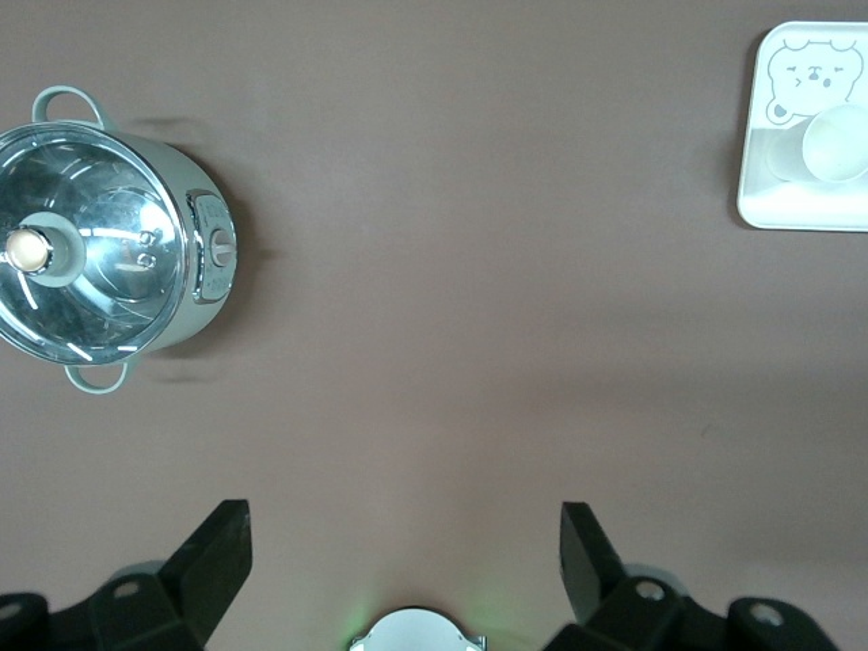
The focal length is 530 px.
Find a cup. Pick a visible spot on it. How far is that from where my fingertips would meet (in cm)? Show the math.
Where the fingertips would meet: pixel (405, 530), depth ≈ 16.4 cm
Cup: pixel (823, 149), depth ≈ 53.9 cm
Ahead = object depth - fingertip depth = 53.9 - 16.4 = 37.5 cm
Right of the fingertips ≈ 40.9 cm
Down from the fingertips ≈ -25.0 cm
Distance = √(ahead² + right² + down²) = √(37.5² + 40.9² + (-25.0)²) = 60.9 cm
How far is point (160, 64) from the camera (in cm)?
61.4
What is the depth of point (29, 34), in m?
0.613
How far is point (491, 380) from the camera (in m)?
0.667
